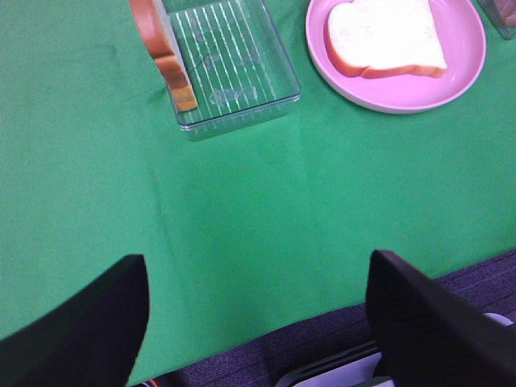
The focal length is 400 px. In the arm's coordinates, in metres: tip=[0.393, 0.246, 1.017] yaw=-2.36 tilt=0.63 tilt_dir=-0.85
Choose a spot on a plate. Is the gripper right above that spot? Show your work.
Plate: pixel (400, 94)
Where the gripper would land: (237, 283)
Offset right in the picture ≈ 0.184 m
Offset up in the picture ≈ 0.214 m
Picture right, in the arm's axes = (cos(yaw), sin(yaw)) = (cos(-2.36), sin(-2.36)) = (-0.710, -0.704)
Picture up, in the arm's axes = (-sin(yaw), cos(yaw)) = (0.704, -0.710)
Move = offset right × picture right + offset up × picture up = 0.184 × (-0.710, -0.704) + 0.214 × (0.704, -0.710) = (0.020, -0.281) m
Target = tip + move = (0.393, 0.246) + (0.020, -0.281) = (0.413, -0.035) m
Distance to move = √(0.020² + (-0.281)²) = 0.282 m
Lined up (within 0.02 m)? 0.282 ≥ 0.02, so no
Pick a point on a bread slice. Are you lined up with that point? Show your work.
Bread slice: pixel (375, 38)
Where the gripper would land: (237, 283)
Offset right in the picture ≈ 0.153 m
Offset up in the picture ≈ 0.276 m
Picture right, in the arm's axes = (cos(yaw), sin(yaw)) = (cos(-2.36), sin(-2.36)) = (-0.710, -0.704)
Picture up, in the arm's axes = (-sin(yaw), cos(yaw)) = (0.704, -0.710)
Move = offset right × picture right + offset up × picture up = 0.153 × (-0.710, -0.704) + 0.276 × (0.704, -0.710) = (0.086, -0.304) m
Target = tip + move = (0.393, 0.246) + (0.086, -0.304) = (0.479, -0.058) m
Distance to move = √(0.086² + (-0.304)²) = 0.316 m
Lined up (within 0.02 m)? 0.316 ≥ 0.02, so no
